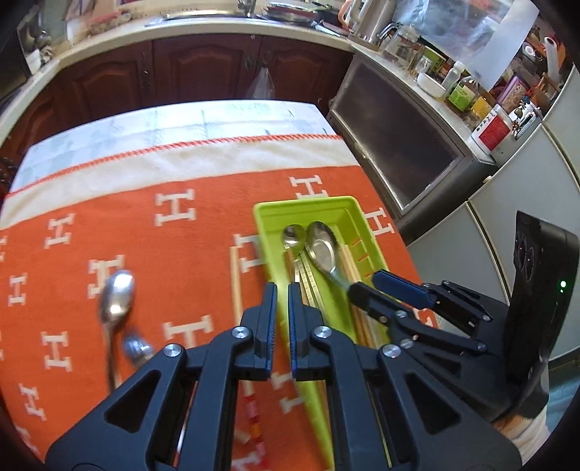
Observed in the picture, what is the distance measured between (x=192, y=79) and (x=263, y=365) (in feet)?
2.75

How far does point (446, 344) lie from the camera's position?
89 millimetres

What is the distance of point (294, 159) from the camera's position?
0.32m

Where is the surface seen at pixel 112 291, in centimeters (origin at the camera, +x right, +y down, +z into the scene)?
(-16.8, 6.1, 16.3)

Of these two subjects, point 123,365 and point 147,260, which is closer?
point 123,365

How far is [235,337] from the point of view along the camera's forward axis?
75 millimetres

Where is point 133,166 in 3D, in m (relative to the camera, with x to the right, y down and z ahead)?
(-0.206, -0.085, 0.246)

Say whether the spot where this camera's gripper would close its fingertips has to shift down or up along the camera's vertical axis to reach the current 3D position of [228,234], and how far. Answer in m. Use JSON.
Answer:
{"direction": "up", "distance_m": 0.028}

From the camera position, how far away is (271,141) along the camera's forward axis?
0.33m

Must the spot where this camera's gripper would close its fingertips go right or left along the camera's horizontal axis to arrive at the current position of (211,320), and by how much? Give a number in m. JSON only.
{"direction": "left", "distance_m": 0.068}

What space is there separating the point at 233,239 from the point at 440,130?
2.014ft

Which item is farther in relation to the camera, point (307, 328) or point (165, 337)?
point (165, 337)

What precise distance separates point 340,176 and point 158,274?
28.0 cm

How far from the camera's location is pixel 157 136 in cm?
28.5

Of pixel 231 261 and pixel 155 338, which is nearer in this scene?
pixel 155 338

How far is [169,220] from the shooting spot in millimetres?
226

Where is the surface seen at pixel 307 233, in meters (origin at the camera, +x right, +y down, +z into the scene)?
(0.026, 0.006, 0.246)

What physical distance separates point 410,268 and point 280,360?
8.47 inches

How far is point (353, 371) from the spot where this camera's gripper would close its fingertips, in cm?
7.7

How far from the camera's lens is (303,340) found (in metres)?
0.08

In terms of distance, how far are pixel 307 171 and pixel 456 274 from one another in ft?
1.82

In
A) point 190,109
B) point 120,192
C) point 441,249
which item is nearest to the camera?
point 120,192

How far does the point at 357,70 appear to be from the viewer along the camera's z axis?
680 millimetres

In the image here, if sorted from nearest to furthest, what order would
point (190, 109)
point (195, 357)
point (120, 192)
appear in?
point (195, 357) → point (120, 192) → point (190, 109)

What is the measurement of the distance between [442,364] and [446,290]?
0.293ft

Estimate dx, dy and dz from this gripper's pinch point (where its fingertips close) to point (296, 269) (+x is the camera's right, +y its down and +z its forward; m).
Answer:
(0.013, 0.009, 0.102)

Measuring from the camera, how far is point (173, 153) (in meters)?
0.27
